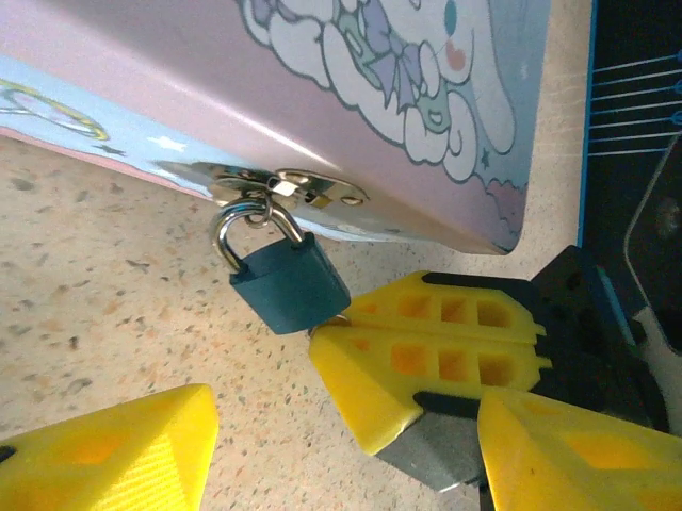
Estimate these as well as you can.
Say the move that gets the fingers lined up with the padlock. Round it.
left: 0.01 metres; up: 0.02 metres
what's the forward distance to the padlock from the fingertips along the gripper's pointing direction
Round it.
roughly 0.02 metres
